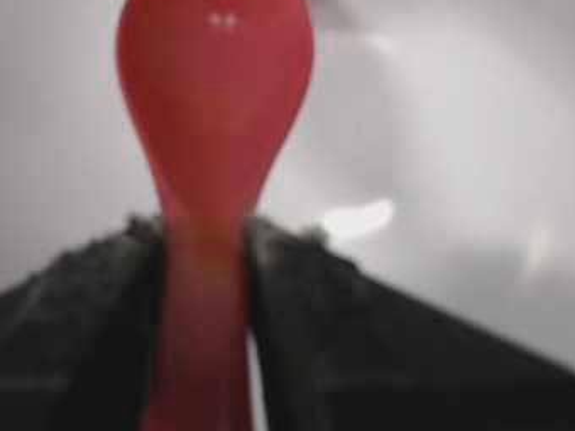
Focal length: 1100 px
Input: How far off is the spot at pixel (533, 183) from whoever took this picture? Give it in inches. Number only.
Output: 8.7
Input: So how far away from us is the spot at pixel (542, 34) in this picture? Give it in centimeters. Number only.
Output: 21.3
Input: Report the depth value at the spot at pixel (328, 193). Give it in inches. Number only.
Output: 9.6
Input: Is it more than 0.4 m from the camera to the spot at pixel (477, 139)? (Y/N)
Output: N
